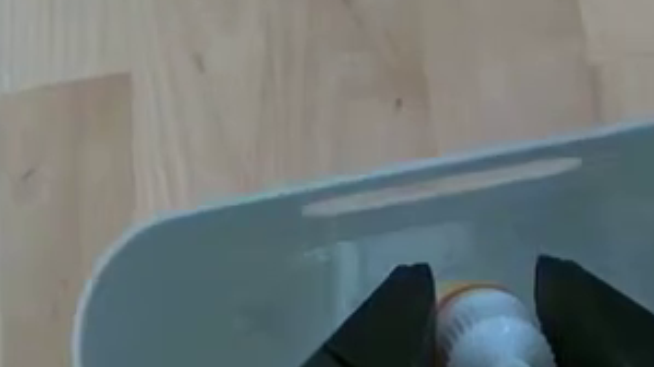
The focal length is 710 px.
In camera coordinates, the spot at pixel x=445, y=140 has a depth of 202 mm.
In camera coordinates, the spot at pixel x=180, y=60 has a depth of 228 mm.
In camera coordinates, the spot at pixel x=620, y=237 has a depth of 183 mm.
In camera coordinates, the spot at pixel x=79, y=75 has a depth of 237 mm.
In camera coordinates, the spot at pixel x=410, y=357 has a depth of 73 mm.
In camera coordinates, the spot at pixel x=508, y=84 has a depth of 198 mm.
